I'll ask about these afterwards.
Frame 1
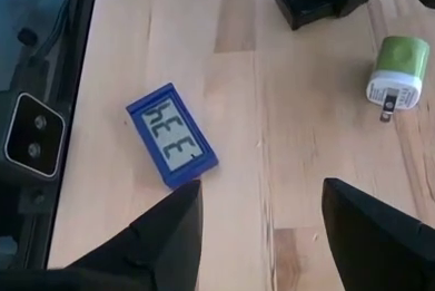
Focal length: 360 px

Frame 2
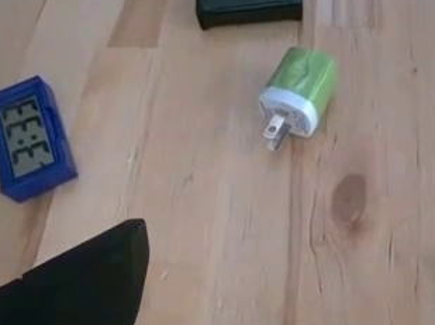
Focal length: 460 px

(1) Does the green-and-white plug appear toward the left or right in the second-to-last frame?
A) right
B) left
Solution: A) right
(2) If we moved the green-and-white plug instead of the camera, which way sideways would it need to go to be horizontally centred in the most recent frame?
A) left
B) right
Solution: A) left
